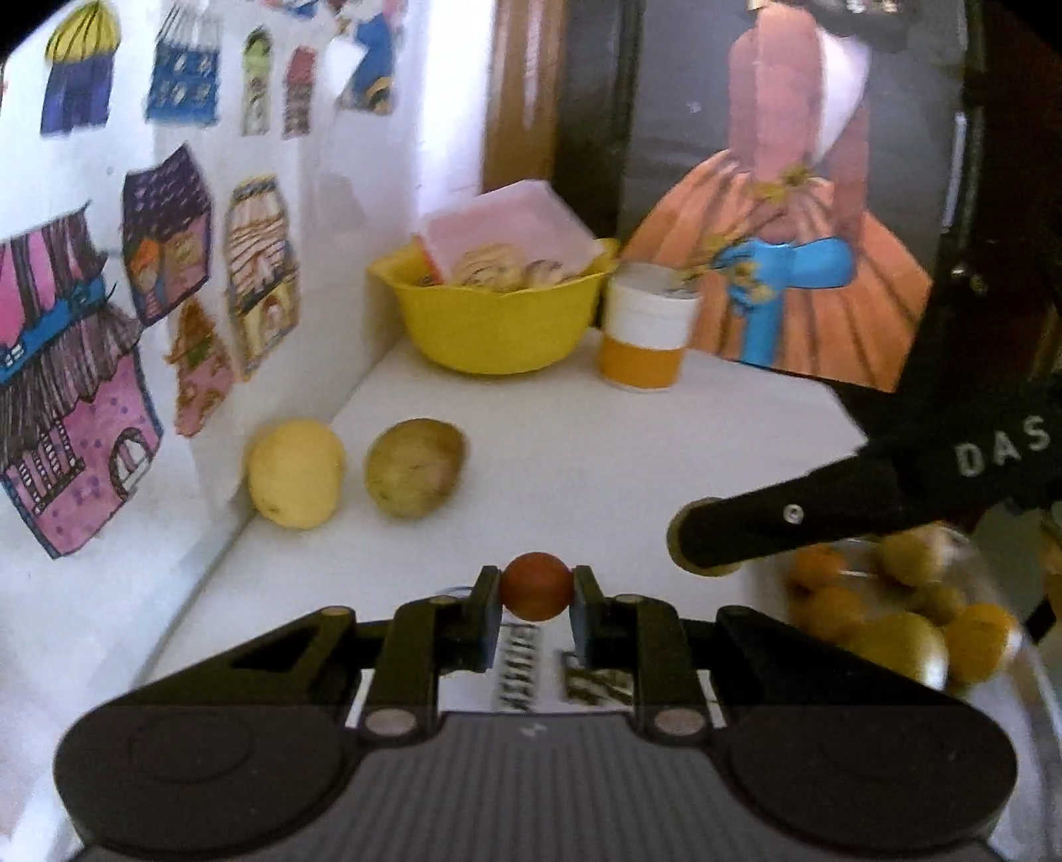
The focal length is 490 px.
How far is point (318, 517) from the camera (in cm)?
24.5
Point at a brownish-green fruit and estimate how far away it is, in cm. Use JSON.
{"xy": [415, 462], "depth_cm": 24.9}
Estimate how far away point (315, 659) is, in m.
0.075
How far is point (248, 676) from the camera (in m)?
0.064
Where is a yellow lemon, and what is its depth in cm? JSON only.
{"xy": [297, 462], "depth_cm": 23.4}
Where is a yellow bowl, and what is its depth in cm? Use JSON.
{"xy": [473, 330], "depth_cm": 36.7}
